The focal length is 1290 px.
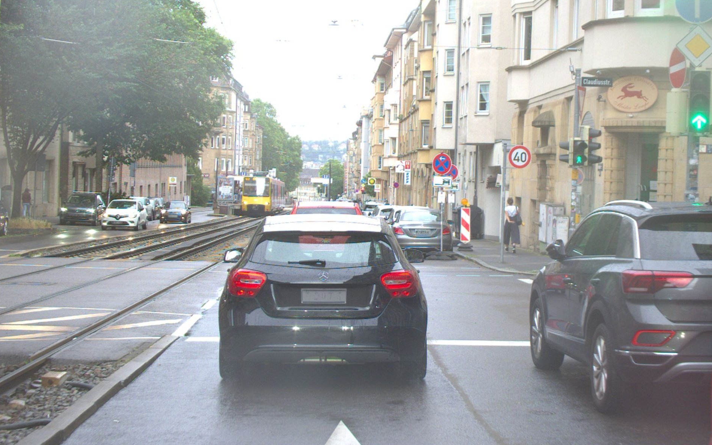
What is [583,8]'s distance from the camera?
119ft

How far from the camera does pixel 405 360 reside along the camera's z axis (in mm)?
10299

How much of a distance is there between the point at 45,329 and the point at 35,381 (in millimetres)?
3036

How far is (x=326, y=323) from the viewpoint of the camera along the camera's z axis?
1029cm

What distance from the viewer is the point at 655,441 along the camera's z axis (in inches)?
335

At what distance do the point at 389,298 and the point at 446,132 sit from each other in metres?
58.1

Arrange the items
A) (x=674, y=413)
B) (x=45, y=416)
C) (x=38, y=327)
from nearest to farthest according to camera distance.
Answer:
1. (x=674, y=413)
2. (x=45, y=416)
3. (x=38, y=327)

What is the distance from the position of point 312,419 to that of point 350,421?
1.09m

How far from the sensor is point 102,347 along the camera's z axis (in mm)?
12744

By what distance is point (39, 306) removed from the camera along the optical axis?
1696 cm

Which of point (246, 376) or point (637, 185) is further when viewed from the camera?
point (637, 185)

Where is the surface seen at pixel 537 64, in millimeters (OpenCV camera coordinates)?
(6013, -5189, 42722)

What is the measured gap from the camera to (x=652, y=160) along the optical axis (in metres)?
30.6

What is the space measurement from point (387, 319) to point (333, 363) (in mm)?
566

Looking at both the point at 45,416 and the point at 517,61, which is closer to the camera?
the point at 45,416

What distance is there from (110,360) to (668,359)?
5431mm

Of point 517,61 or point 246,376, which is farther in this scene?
point 517,61

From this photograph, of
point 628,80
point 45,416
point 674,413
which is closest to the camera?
point 674,413

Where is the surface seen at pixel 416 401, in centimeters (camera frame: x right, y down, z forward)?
(48, 139, 1010)

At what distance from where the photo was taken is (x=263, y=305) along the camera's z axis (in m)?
10.3

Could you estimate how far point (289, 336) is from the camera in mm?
10233

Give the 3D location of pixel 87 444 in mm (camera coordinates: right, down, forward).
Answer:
(-1696, 1395, 8166)

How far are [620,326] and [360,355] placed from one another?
2.22 m
